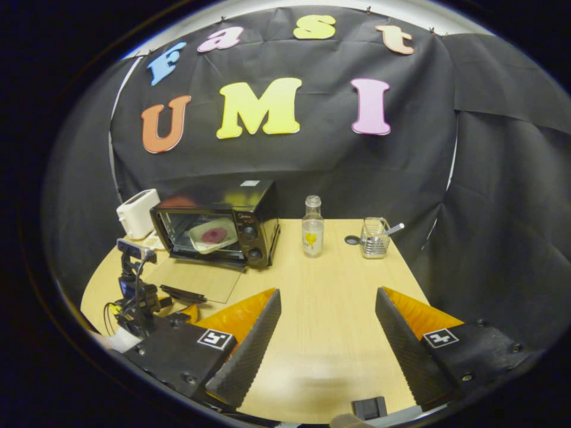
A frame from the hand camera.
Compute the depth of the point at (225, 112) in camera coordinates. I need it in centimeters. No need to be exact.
69 cm.
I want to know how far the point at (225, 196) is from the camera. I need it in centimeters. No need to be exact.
50 cm.
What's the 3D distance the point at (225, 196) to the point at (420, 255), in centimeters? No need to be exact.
105 cm.
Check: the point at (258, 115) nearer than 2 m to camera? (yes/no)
Yes.
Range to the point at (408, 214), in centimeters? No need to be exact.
78 cm.
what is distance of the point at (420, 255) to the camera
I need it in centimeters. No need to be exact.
87 cm.
